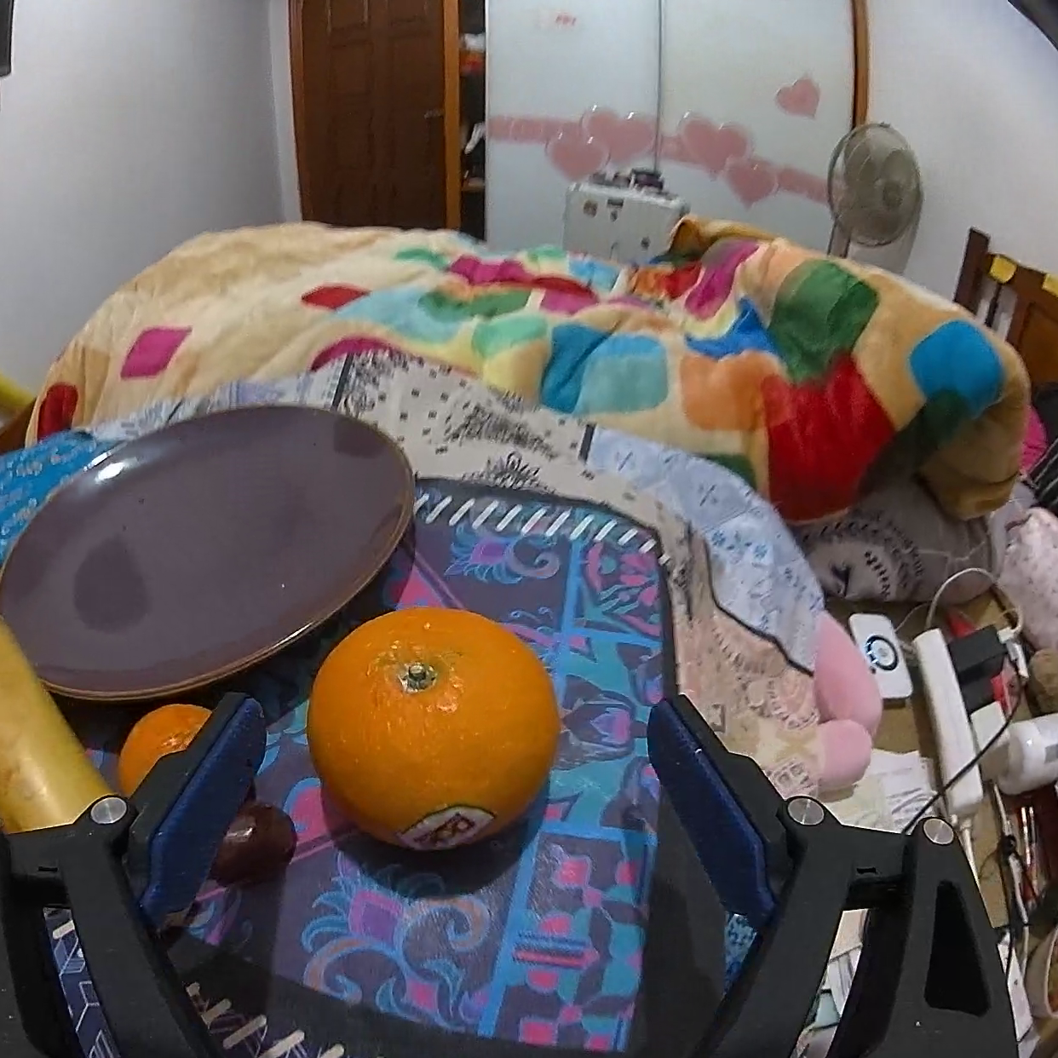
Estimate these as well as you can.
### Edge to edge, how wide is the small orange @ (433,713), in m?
0.057 m

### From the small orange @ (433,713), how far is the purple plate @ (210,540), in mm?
153 mm

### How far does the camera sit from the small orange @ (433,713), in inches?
4.2 in

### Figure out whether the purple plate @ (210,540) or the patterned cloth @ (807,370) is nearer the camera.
The purple plate

